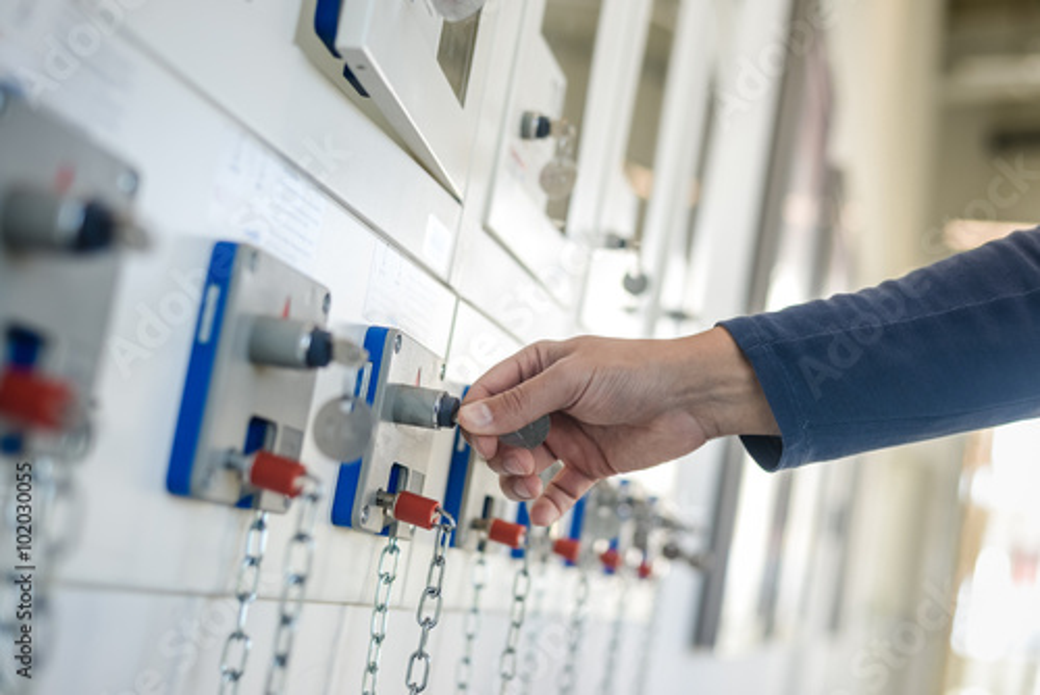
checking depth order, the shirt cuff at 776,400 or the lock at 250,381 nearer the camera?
lock
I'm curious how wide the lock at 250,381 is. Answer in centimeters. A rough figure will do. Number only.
7
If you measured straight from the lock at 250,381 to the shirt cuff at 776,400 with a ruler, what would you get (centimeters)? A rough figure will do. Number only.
36
